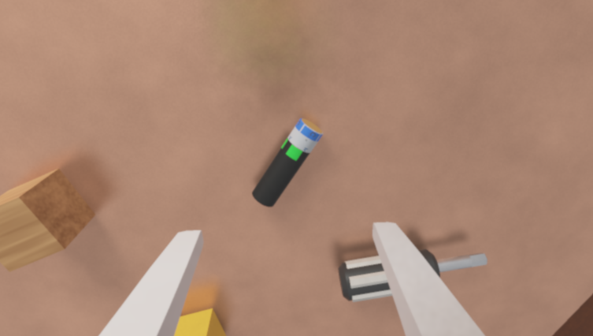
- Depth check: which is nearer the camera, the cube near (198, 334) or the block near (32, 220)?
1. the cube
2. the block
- 2. the block
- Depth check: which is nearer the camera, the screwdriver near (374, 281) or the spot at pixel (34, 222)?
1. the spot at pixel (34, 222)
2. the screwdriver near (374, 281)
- 1. the spot at pixel (34, 222)
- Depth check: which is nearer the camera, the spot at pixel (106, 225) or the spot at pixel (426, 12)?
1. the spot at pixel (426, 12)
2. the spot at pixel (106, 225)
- 1. the spot at pixel (426, 12)
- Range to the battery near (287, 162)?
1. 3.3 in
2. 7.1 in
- 2. 7.1 in
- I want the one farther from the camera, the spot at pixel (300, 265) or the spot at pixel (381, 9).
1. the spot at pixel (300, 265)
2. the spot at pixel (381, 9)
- 1. the spot at pixel (300, 265)
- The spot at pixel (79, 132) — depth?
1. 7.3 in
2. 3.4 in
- 1. 7.3 in
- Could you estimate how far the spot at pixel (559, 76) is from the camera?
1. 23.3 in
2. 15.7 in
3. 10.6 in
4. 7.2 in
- 4. 7.2 in
